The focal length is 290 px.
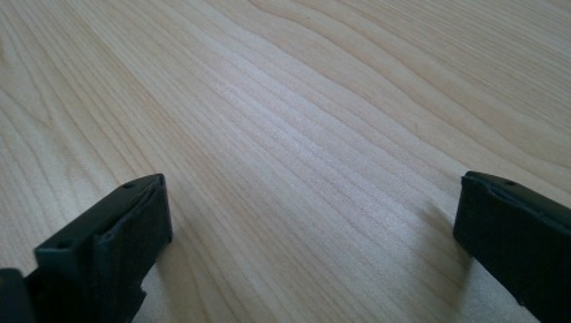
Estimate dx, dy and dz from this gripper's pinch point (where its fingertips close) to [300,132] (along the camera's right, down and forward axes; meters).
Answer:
(-0.003, -0.018, 0.001)

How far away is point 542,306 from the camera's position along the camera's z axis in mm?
60

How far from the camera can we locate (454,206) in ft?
0.329

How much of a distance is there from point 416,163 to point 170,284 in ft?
0.305

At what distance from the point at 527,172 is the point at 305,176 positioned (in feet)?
0.266

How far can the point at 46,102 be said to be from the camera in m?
0.120

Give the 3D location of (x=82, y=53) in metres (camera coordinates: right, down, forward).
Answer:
(-0.093, -0.050, 0.133)

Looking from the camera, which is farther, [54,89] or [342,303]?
[54,89]

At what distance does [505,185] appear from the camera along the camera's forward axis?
70 mm

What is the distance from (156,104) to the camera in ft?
0.393

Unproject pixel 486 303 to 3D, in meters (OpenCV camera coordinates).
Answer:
(0.060, 0.042, 0.087)

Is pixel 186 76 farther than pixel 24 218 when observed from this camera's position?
Yes

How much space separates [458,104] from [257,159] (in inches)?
3.36

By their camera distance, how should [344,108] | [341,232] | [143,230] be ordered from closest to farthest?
[143,230]
[341,232]
[344,108]

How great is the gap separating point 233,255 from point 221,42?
97mm

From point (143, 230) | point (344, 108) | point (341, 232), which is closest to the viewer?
point (143, 230)

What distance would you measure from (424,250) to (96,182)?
115 millimetres

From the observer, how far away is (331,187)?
0.339 ft

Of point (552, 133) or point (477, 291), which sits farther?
point (552, 133)

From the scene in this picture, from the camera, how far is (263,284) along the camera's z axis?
8.9cm

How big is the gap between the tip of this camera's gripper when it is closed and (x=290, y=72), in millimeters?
49

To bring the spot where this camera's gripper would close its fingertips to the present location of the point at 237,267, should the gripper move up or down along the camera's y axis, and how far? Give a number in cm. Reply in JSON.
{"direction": "down", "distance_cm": 2.7}

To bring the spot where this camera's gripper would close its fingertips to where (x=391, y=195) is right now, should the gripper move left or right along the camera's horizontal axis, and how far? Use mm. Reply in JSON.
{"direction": "right", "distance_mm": 28}

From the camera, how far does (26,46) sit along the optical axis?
13.5 cm

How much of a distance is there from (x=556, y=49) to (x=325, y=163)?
4.92 inches

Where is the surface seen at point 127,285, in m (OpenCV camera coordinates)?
(-0.034, 0.027, 0.063)

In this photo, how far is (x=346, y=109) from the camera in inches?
4.67
